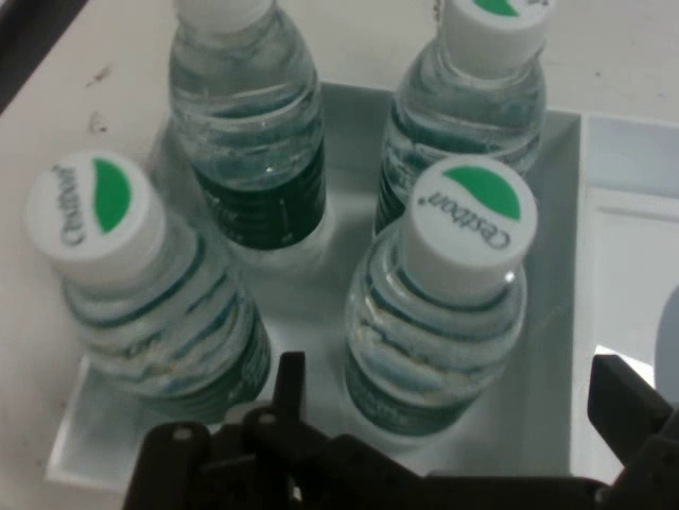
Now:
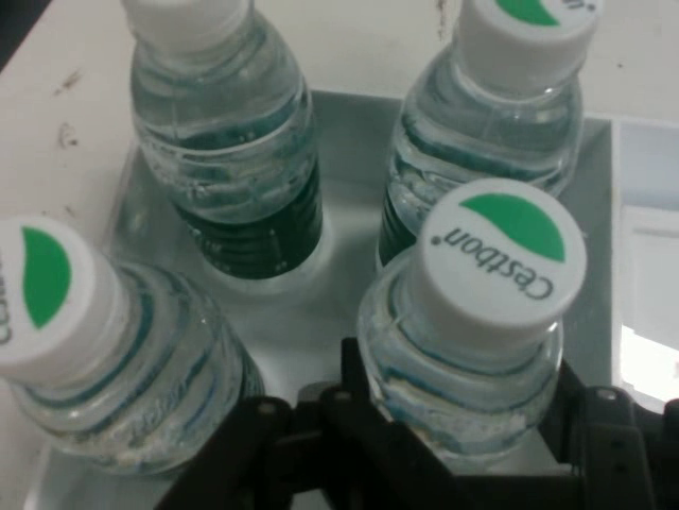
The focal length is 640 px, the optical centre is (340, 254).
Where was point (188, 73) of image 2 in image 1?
[219, 53]
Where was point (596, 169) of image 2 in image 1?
[568, 159]
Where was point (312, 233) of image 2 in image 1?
[315, 208]
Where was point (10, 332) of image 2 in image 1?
[83, 235]
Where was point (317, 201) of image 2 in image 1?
[321, 181]
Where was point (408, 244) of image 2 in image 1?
[400, 213]
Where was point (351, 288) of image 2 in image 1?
[349, 264]
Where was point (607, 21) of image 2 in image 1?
[588, 36]
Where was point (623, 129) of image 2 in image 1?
[591, 121]
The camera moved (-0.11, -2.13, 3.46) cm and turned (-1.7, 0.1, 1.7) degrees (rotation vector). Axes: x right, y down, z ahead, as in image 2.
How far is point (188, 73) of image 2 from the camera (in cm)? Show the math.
Same point in image 1: (219, 53)
Lens distortion: small
Corrected for the turn = (219, 53) rotated by (1.7, -0.1, -1.7) degrees = (210, 36)
Shift in y = 36 − 73 = -37 px
Pixels from centre = 36 − 254 = -218 px
Depth = (focal length × move down − pixels from centre × move ahead) ÷ shift = (640 × (-2.13) − (-218) × 3.46) ÷ (-37) = (-1363.2 − (-754.28)) ÷ (-37) = -608.92 ÷ (-37) = 16.5 cm
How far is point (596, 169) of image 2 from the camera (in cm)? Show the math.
Same point in image 1: (568, 159)
Lens distortion: small
Corrected for the turn = (568, 159) rotated by (1.7, -0.1, -1.7) degrees = (565, 133)
Shift in y = 133 − 169 = -36 px
Pixels from centre = 133 − 254 = -121 px
Depth = (focal length × move down − pixels from centre × move ahead) ÷ shift = (640 × (-2.13) − (-121) × 3.46) ÷ (-36) = (-1363.2 − (-418.66)) ÷ (-36) = -944.54 ÷ (-36) = 26.2 cm
